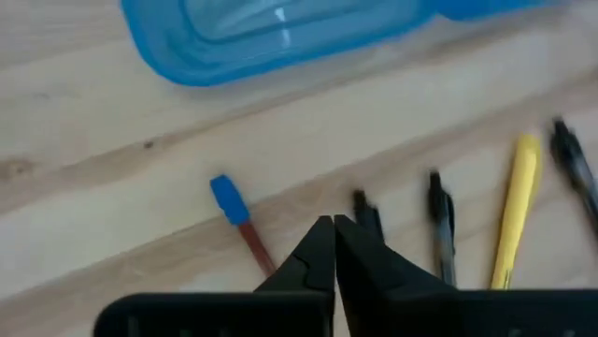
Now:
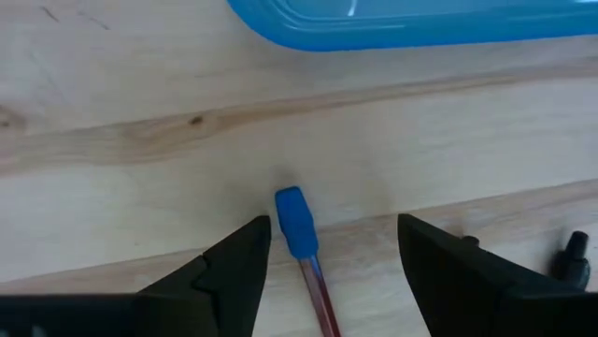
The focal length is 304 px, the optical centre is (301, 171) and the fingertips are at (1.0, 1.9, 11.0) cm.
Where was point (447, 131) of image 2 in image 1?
[314, 123]
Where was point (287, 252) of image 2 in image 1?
[228, 223]
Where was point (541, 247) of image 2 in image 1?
[416, 188]
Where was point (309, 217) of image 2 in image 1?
[237, 194]
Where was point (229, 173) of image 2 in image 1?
[179, 174]
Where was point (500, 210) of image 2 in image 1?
[379, 164]
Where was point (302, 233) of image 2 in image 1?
[234, 207]
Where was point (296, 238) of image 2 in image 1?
[231, 210]
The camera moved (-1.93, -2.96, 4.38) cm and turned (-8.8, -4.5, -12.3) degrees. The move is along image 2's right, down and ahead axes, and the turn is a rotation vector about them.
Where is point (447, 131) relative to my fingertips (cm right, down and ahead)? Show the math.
Same point in image 1: (314, 123)
Lens distortion: small
Without the rotation = (314, 123) rotated by (8.8, 4.5, 12.3) degrees = (354, 80)
Disparity in x = 354 − 447 = -93 px
Pixels from centre = 354 − 301 = 53 px
Depth = (focal length × move right − pixels from centre × move ahead) ÷ disparity = (304 × (-1.93) − 53 × 4.38) ÷ (-93) = (-586.72 − 232.14) ÷ (-93) = -818.86 ÷ (-93) = 8.8 cm
Right of the camera = (x − centre x) × depth ÷ focal length = (447 − 301) × 8.8 ÷ 304 = 4.2 cm
Down from the camera = (y − centre y) × depth ÷ focal length = (131 − 171) × 8.8 ÷ 304 = -1.2 cm
From the fingertips = (right, down, depth) − fingertips = (4.2, -1.2, 8.8) − (1.0, 1.9, 11.0) = (3.2, -3.1, -2.2) cm
Would closing now pinch that exact spot? no
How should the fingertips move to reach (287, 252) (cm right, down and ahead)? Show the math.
Same point in image 1: (228, 223)
Lens distortion: small
Without the rotation = (228, 223) rotated by (8.8, 4.5, 12.3) degrees = (249, 162)
Disparity in y = 162 − 252 = -90 px
Pixels from centre = 162 − 171 = -9 px
Depth = (focal length × move down − pixels from centre × move ahead) ÷ disparity = (304 × (-2.96) − (-9) × 4.38) ÷ (-90) = (-899.84 − (-39.42)) ÷ (-90) = -860.42 ÷ (-90) = 9.6 cm
Right of the camera = (x − centre x) × depth ÷ focal length = (287 − 301) × 9.6 ÷ 304 = -0.4 cm
Down from the camera = (y − centre y) × depth ÷ focal length = (252 − 171) × 9.6 ÷ 304 = 2.6 cm
From the fingertips = (right, down, depth) − fingertips = (-0.4, 2.6, 9.6) − (1.0, 1.9, 11.0) = (-1.4, 0.7, -1.4) cm
Would closing now pinch that exact spot? yes
